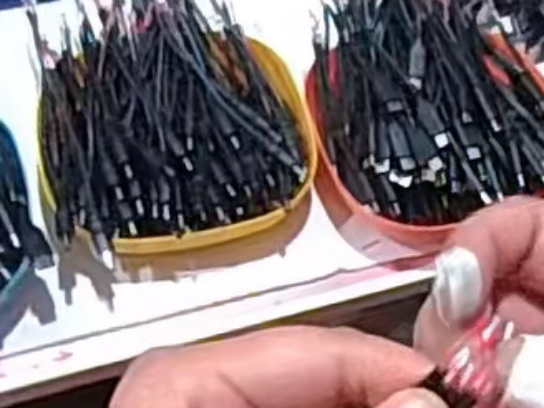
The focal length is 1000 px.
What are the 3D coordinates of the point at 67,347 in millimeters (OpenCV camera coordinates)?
(-94, 66, 482)

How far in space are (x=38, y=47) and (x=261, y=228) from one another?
16.5 centimetres

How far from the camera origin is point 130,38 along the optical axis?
53.7 centimetres

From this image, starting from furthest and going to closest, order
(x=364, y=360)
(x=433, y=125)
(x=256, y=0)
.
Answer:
(x=256, y=0)
(x=433, y=125)
(x=364, y=360)

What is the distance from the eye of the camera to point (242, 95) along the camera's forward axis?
52.7 centimetres

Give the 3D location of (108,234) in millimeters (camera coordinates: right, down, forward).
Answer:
(-76, 14, 480)

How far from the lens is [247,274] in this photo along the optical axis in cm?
50.6

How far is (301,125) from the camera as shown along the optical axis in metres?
0.526

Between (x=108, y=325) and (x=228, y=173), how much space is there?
0.091 meters

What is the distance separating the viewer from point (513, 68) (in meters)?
0.544

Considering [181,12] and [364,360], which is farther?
[181,12]

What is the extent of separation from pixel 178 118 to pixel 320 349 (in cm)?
29.3

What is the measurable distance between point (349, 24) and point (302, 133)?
7.2 centimetres

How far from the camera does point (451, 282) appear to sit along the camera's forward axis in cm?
24.2

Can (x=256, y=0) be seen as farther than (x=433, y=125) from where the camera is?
Yes

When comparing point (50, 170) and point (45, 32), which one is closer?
point (50, 170)

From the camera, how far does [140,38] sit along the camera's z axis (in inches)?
21.15

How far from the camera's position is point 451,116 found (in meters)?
0.500

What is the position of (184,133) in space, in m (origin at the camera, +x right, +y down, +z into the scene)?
(-0.043, -0.035, 0.503)

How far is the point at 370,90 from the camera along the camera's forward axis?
0.517m

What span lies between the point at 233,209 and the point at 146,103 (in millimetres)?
75

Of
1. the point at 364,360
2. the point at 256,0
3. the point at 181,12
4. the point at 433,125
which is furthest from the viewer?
the point at 256,0
